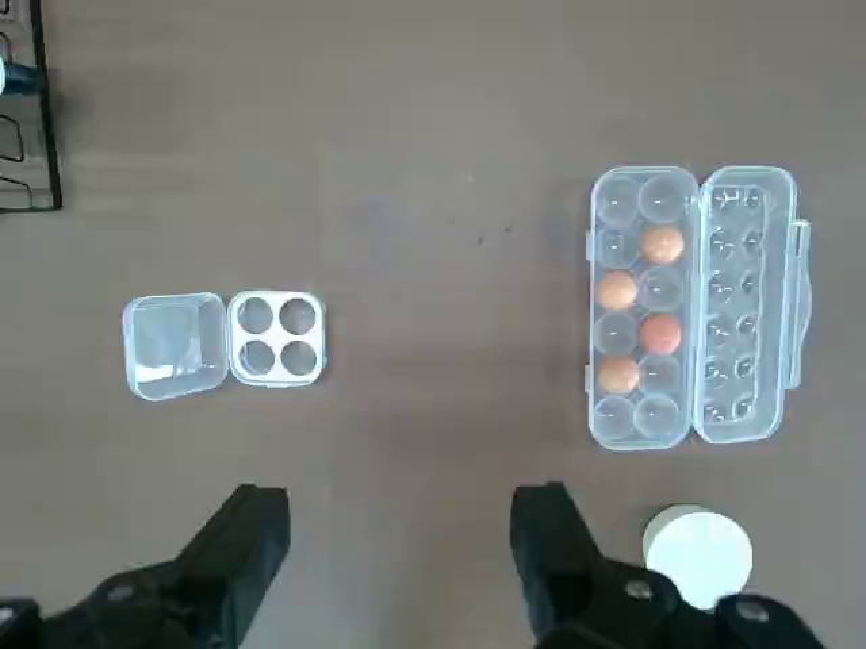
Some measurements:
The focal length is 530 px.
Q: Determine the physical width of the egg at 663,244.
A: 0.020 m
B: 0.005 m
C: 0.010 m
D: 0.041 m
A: D
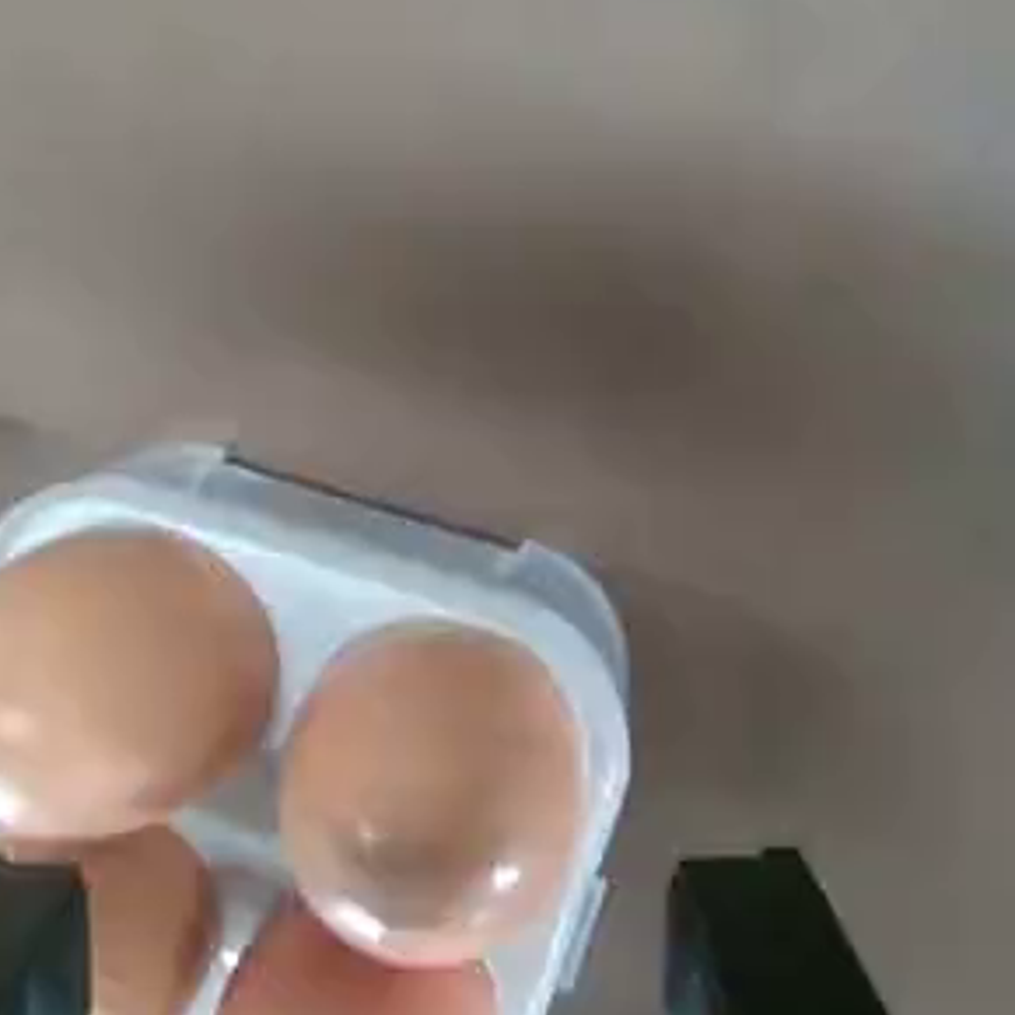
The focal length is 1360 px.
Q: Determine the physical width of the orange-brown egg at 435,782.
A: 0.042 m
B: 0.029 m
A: A
